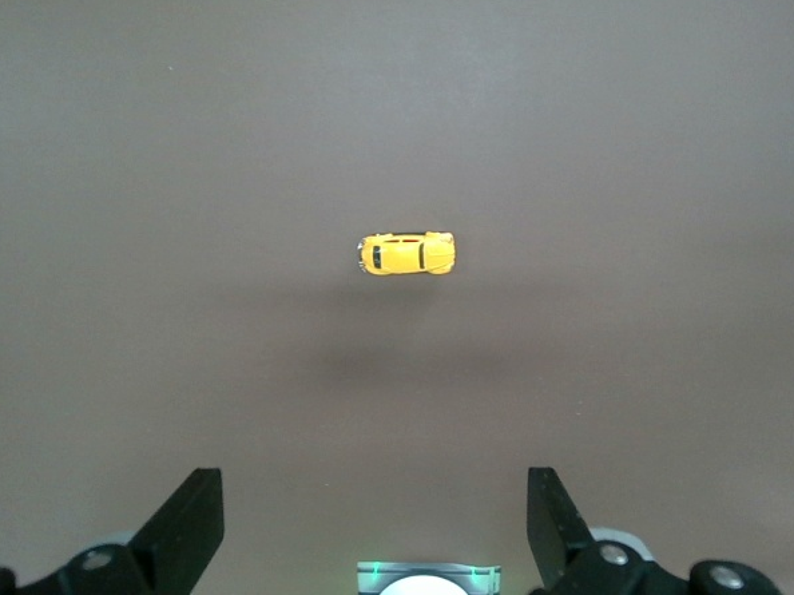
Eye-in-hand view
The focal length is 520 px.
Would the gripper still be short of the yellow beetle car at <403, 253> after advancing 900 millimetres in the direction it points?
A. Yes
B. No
B
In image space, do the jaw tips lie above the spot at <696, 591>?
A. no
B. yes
B
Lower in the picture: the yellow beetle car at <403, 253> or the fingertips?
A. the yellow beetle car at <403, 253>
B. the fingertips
B
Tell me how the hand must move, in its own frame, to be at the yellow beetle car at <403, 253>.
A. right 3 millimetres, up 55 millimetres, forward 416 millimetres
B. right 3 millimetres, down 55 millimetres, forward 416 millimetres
A
